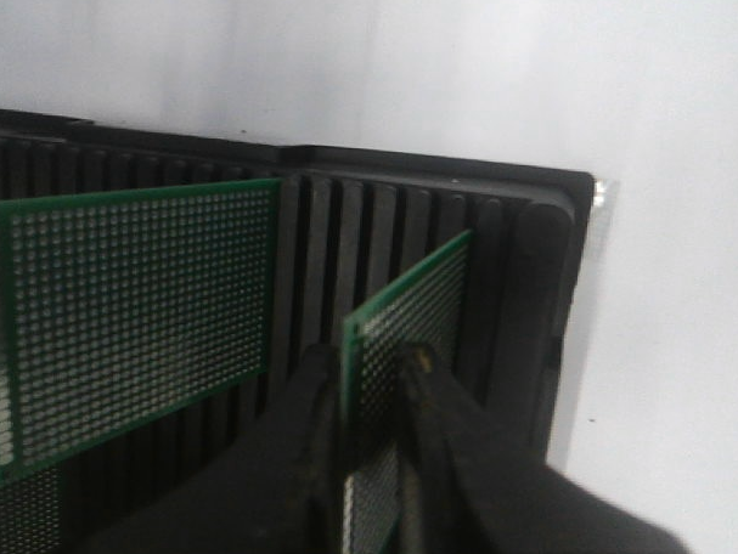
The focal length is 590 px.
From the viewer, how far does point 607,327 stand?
0.19m

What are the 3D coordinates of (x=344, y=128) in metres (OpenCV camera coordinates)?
(-0.008, -0.050, 0.199)

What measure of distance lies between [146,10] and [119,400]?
5.64 inches

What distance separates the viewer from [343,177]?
0.17 m

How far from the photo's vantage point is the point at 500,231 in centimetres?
15.5

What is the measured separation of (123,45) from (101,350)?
13.1cm

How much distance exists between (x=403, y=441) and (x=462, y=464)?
0.03 metres

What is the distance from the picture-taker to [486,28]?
0.598ft

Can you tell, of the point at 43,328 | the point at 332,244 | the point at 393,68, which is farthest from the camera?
the point at 393,68

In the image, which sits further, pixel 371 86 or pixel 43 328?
pixel 371 86

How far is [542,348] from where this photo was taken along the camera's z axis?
0.16 meters

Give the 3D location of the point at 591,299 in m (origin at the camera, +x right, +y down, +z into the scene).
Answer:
(0.069, 0.007, 0.186)

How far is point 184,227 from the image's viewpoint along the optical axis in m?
0.15

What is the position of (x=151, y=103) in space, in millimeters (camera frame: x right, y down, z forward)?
(-80, -64, 217)

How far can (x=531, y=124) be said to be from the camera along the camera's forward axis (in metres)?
0.18

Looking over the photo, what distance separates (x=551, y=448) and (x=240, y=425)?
100mm

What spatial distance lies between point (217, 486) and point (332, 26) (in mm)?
166

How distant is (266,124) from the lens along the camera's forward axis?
0.21 m

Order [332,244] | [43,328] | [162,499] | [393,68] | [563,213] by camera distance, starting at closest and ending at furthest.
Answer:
[162,499]
[43,328]
[563,213]
[332,244]
[393,68]

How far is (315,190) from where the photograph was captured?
6.58 inches

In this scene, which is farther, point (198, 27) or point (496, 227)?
point (198, 27)

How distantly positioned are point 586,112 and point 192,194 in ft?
0.38

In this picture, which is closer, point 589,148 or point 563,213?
point 563,213
